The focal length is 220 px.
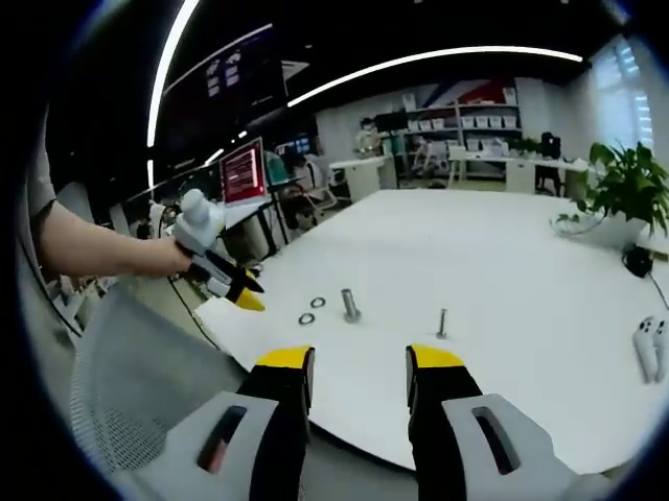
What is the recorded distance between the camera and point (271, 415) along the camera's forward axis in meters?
0.053

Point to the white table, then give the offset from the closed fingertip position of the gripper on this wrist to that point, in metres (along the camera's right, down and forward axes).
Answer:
(502,261), offset (0.357, -0.028, 0.325)

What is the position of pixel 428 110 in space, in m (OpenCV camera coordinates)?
(1.819, -3.348, 4.293)

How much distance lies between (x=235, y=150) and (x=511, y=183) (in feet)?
9.511

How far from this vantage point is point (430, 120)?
4.398 metres

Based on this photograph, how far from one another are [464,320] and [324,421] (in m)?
0.277

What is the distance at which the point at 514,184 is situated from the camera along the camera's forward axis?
7.039 ft

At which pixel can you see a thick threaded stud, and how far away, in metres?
[350, 305], 0.393 metres

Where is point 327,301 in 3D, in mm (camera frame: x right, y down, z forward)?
(-52, 112, 476)

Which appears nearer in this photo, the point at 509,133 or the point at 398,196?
the point at 398,196

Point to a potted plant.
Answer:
(627, 188)

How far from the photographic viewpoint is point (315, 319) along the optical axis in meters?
0.428

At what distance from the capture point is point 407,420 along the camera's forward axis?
212mm

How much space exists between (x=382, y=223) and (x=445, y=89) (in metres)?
5.161

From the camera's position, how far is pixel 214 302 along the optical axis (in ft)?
1.831

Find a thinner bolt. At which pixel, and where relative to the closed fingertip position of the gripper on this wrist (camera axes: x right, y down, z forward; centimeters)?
(442, 329), offset (13.2, 6.9, 18.5)

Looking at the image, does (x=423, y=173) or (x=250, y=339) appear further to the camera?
(x=423, y=173)

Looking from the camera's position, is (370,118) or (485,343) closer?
(485,343)

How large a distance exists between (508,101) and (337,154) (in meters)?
4.753

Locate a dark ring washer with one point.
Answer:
(318,303)

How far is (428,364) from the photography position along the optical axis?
0.085 metres

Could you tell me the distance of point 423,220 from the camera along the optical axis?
777 millimetres
